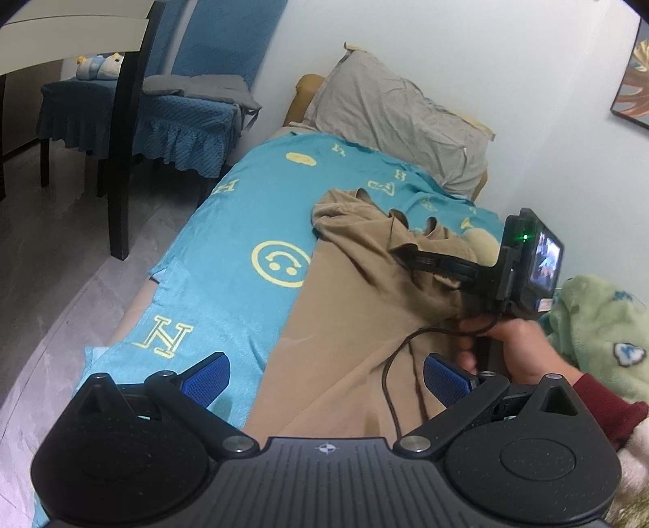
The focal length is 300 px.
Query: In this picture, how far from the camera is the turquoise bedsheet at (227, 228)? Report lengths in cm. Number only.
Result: 35.5
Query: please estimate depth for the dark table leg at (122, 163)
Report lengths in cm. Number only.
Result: 54.8
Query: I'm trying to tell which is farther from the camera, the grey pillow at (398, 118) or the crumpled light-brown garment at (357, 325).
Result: grey pillow
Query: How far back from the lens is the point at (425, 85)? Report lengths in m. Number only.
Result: 0.959
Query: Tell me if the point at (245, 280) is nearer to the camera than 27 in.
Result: Yes
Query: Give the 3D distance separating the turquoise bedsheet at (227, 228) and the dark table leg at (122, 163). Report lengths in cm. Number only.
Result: 46.3
